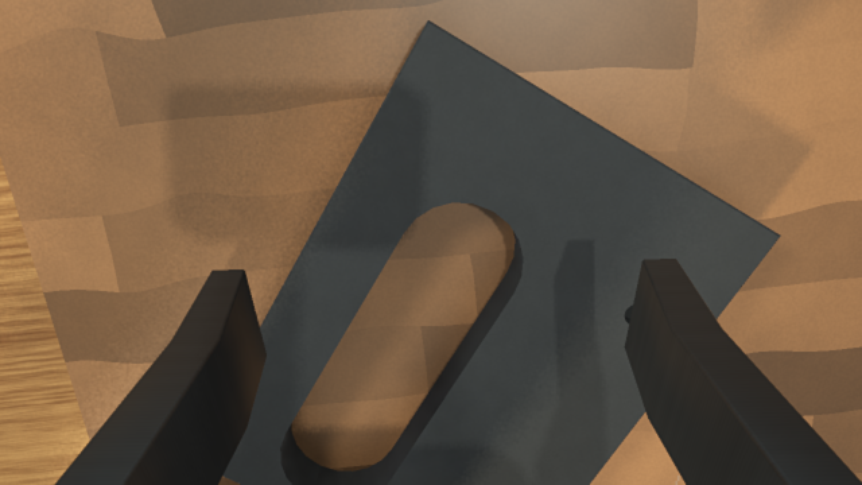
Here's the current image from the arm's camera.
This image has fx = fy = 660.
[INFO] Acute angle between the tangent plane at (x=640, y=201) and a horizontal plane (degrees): 0
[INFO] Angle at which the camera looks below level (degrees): 72
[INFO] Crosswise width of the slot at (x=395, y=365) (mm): 31
